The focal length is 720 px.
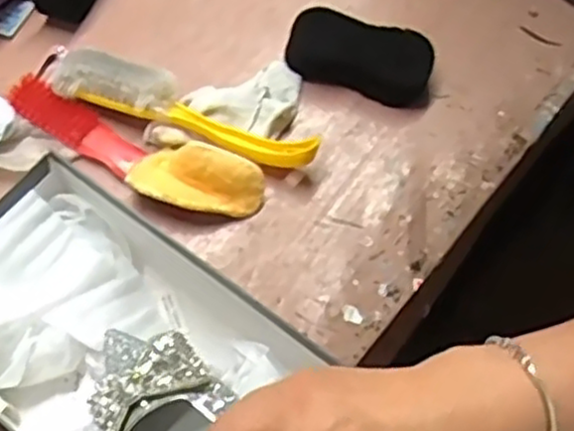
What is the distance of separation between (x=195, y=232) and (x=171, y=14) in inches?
8.71

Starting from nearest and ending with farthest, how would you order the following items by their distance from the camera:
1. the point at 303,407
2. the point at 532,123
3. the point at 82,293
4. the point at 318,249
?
the point at 303,407 < the point at 82,293 < the point at 318,249 < the point at 532,123

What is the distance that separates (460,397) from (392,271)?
24.9cm

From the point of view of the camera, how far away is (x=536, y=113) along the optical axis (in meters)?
0.646

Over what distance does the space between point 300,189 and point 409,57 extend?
0.149m

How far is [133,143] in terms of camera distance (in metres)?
0.598

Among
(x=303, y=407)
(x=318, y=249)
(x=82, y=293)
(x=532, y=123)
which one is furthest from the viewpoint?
(x=532, y=123)

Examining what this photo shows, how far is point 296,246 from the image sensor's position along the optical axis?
1.898 feet

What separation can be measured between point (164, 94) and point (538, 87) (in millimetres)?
331

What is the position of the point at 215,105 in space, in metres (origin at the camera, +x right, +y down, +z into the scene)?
(-0.061, -0.093, 0.607)

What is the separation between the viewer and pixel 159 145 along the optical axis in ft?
1.965

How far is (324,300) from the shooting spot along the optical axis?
555 millimetres

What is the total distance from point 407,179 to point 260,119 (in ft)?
0.436

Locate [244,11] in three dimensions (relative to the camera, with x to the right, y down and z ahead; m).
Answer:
(-0.041, -0.195, 0.684)

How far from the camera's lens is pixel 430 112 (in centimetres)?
64.5

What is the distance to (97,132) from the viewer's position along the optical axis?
1.958 ft

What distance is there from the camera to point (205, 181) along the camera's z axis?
1.869 ft

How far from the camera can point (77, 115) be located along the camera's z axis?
0.593 m

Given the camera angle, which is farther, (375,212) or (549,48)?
(549,48)

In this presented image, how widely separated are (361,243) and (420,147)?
110 millimetres

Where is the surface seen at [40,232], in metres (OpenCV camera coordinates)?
(-0.171, 0.012, 0.485)

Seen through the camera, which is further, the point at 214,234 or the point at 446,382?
the point at 214,234

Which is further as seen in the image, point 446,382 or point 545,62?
point 545,62
